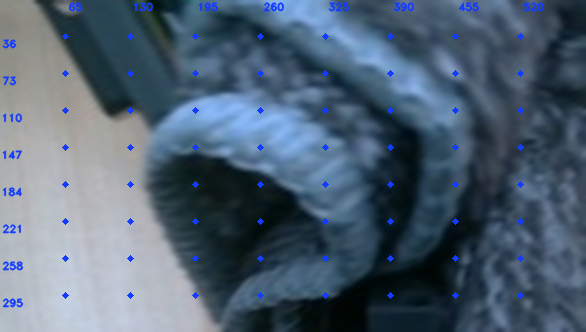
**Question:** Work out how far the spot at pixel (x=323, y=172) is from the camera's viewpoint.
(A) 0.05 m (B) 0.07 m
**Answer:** B

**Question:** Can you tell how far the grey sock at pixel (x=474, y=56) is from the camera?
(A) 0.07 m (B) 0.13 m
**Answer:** A

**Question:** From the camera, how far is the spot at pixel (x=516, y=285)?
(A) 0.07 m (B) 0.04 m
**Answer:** A

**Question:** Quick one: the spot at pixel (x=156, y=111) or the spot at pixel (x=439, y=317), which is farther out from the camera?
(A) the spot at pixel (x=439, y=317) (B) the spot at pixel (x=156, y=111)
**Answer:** B

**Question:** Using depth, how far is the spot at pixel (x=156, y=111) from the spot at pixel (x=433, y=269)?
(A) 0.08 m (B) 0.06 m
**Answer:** B

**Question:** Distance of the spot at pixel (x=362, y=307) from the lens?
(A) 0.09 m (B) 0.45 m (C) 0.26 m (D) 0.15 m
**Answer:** A

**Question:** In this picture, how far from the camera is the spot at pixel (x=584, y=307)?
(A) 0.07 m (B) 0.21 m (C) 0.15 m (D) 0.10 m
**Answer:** A

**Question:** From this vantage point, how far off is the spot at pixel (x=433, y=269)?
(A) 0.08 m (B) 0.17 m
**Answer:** A

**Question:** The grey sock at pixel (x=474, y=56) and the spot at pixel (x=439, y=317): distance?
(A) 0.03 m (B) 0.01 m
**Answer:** A

